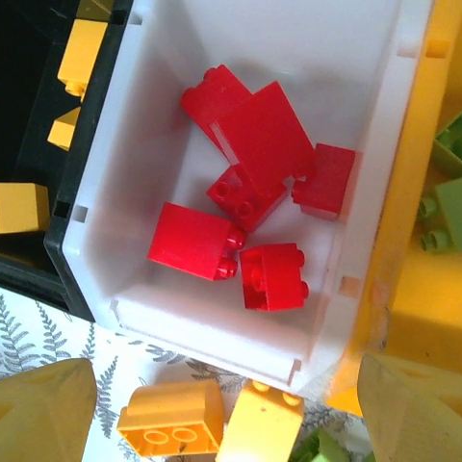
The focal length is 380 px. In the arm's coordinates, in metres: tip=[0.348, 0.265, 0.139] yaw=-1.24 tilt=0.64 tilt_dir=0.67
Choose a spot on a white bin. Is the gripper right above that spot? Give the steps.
White bin: at (342, 58)
Spot straight below the gripper: (269, 334)
Offset right in the image ≈ 0.042 m
Offset up in the image ≈ 0.136 m
Image right, in the arm's axes = (cos(yaw), sin(yaw)) = (cos(-1.24), sin(-1.24)) = (0.325, -0.946)
Image up, in the arm's axes = (-sin(yaw), cos(yaw)) = (0.946, 0.325)
Move = offset right × image right + offset up × image up = 0.042 × (0.325, -0.946) + 0.136 × (0.946, 0.325) = (0.142, 0.004) m
New position = tip + move = (0.348, 0.265) + (0.142, 0.004) = (0.490, 0.269) m
Length of the move = √(0.142² + 0.004²) = 0.142 m
Lined up (within 0.02 m)? 0.142 ≥ 0.02, so no
